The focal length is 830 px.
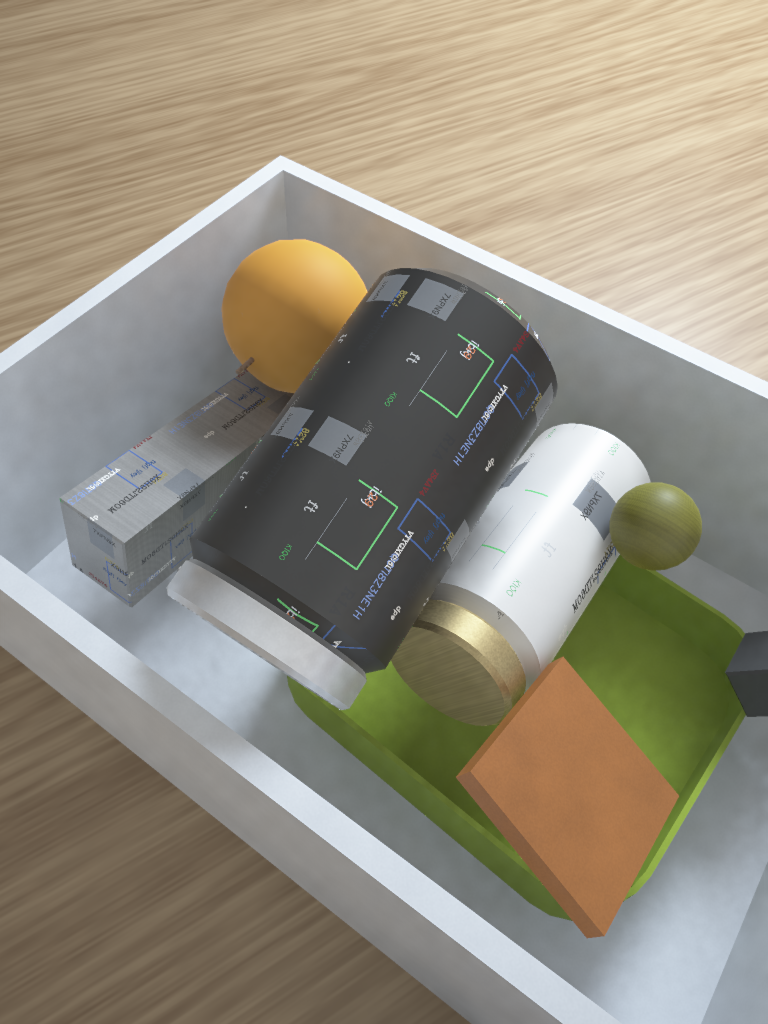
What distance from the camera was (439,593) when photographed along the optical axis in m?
0.31

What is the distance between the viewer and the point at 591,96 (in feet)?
2.33

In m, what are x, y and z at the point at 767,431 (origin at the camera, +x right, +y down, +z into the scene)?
(0.168, -0.035, 0.362)

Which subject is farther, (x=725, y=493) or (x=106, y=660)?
(x=725, y=493)

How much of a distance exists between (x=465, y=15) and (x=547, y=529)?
662 millimetres

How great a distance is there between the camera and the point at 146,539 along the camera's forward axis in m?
0.34

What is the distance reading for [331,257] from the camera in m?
0.37

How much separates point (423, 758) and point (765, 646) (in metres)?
0.15

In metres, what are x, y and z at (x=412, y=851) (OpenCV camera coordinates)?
(0.012, 0.145, 0.353)

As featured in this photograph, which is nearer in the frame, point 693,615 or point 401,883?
point 401,883

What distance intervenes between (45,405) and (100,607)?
104 mm

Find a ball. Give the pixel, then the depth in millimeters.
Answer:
[655, 526], 317 millimeters

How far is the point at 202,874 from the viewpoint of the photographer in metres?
0.35

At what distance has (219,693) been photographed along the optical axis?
0.39 metres

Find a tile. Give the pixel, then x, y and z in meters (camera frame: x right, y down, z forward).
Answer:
(571, 795), at (0.064, 0.097, 0.282)

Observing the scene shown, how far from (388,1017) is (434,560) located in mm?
185

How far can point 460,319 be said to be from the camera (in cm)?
27.7

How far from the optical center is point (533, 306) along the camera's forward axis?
393 mm

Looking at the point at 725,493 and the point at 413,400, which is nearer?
the point at 413,400
